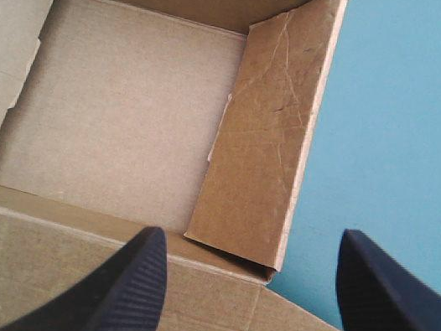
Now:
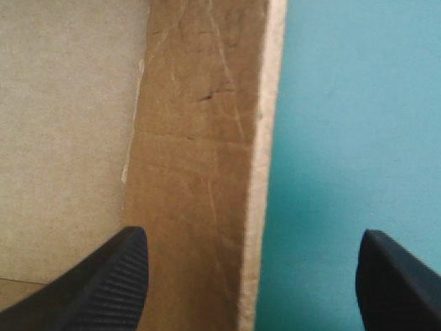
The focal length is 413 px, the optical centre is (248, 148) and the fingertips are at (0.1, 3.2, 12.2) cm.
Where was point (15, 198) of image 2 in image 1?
[130, 165]
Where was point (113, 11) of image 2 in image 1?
[212, 66]
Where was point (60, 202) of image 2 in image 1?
[158, 172]
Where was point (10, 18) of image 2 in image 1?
[149, 60]
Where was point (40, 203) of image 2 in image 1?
[145, 170]
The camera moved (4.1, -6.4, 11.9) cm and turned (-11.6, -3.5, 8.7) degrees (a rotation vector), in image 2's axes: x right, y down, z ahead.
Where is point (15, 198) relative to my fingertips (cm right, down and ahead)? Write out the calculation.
In image 1: (130, 165)
Lens distortion: small
Corrected for the turn = (130, 165) rotated by (11.6, 3.5, -8.7) degrees = (154, 97)
Disparity in x = 154 - 15 = 139 px
Pixels from centre = 154 - 248 = -94 px
Depth = (focal length × move right - pixels from centre × move ahead) / disparity = (413 × 4.1 - (-94) × 11.9) / 139 = (1693.3 - (-1118.6)) / 139 = 2811.9 / 139 = 20.2 cm
Right of the camera ≈ -11.2 cm
Down from the camera ≈ 2.4 cm
From the fingertips = (right, down, depth) - fingertips = (-11.2, 2.4, 20.2) - (0.1, 3.2, 12.2) = (-11.3, -0.8, 8.0) cm
Would the fingertips close on that exact spot? no
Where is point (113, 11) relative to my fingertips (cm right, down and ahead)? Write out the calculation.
In image 1: (212, 66)
Lens distortion: small
Corrected for the turn = (212, 66) rotated by (11.6, 3.5, -8.7) degrees = (217, -20)
Disparity in x = 217 - 113 = 104 px
Pixels from centre = 217 - 248 = -31 px
Depth = (focal length × move right - pixels from centre × move ahead) / disparity = (413 × 4.1 - (-31) × 11.9) / 104 = (1693.3 - (-368.9)) / 104 = 2062.2 / 104 = 19.8 cm
Right of the camera = (x - centre x) × depth / focal length = (113 - 248) × 19.8 / 413 = -6.5 cm
Down from the camera = (y - centre y) × depth / focal length = (11 - 148) × 19.8 / 413 = -6.6 cm
From the fingertips = (right, down, depth) - fingertips = (-6.5, -6.6, 19.8) - (0.1, 3.2, 12.2) = (-6.6, -9.8, 7.6) cm
Would the fingertips close on that exact spot? no
